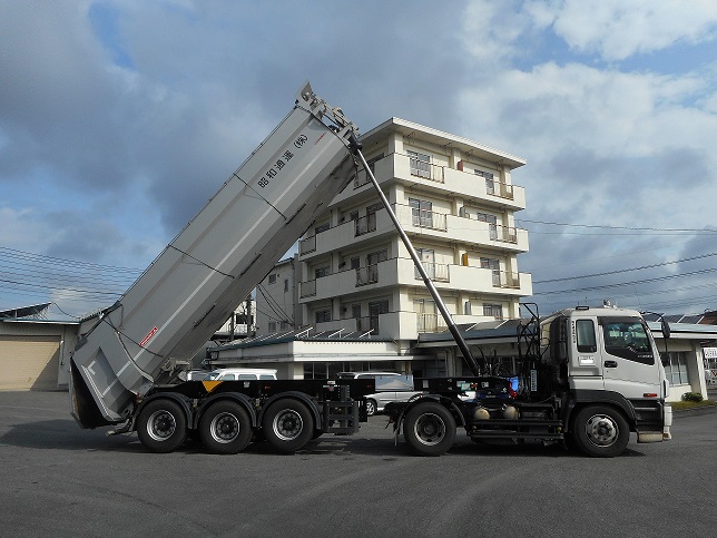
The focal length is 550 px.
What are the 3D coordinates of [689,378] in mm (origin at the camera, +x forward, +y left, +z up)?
(26344, -15973, -5262)

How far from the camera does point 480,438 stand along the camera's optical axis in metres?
10.6

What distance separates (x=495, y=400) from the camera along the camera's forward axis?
35.9 ft

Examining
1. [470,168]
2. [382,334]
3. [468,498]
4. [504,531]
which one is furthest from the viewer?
[470,168]

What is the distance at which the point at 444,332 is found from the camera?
27125 mm

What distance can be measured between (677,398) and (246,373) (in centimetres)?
1995

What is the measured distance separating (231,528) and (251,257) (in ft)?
20.1

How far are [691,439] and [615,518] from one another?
8.86 metres

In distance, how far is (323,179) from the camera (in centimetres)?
1145

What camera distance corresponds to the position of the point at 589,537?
5660mm

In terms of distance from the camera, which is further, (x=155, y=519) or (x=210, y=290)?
(x=210, y=290)

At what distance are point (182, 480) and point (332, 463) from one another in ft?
8.84

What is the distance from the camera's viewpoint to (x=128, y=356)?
35.8ft

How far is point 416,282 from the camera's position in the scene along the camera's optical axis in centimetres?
2816

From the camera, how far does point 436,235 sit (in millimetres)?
29641

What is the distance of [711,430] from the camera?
603 inches

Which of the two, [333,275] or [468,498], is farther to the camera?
[333,275]

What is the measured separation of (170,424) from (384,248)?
20218 mm

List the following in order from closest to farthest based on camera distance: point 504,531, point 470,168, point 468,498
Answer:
point 504,531, point 468,498, point 470,168

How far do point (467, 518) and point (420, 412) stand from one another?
14.3 ft

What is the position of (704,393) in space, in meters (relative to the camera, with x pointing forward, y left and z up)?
(26.31, -16.65, -6.01)

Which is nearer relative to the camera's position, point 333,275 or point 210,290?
point 210,290

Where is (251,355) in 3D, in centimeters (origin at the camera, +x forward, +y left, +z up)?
(2691, 529, -428)
